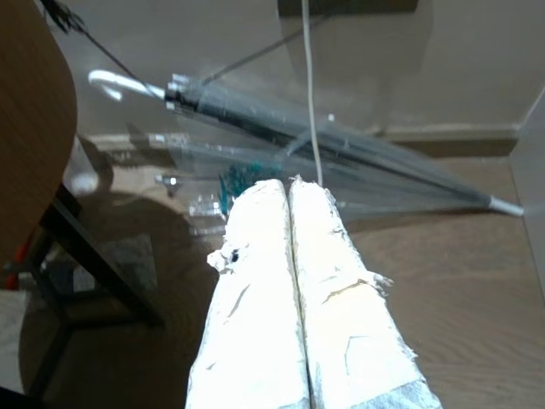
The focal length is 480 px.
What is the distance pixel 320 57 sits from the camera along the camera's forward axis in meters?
0.705

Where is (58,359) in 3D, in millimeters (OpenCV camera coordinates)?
(-335, 242, 726)

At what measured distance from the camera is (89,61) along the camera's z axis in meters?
0.703

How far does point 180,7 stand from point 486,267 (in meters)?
0.603

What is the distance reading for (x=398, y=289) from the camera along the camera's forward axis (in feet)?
2.552

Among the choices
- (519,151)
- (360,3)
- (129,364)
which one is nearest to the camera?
(360,3)

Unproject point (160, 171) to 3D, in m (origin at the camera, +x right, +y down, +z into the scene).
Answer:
(-0.213, -0.062, 0.914)

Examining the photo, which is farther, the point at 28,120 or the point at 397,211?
the point at 397,211

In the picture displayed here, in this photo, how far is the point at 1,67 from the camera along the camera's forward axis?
0.297 m

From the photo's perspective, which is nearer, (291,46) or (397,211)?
(291,46)

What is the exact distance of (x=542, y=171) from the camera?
0.770m

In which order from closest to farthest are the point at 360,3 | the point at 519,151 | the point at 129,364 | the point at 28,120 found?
the point at 28,120 → the point at 360,3 → the point at 129,364 → the point at 519,151

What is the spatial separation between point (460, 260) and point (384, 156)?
210mm

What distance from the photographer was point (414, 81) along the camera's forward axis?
753mm

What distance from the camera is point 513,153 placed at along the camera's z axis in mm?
873

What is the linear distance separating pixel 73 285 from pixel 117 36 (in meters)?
0.404

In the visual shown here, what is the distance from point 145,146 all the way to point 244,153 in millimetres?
241

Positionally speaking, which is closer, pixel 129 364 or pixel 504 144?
pixel 129 364

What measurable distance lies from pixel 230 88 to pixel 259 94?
4.6 centimetres

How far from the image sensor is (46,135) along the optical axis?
350 millimetres

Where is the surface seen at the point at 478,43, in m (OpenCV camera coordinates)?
(0.281, -0.219, 0.689)

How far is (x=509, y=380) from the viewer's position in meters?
0.697

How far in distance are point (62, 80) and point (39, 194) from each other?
9.9cm
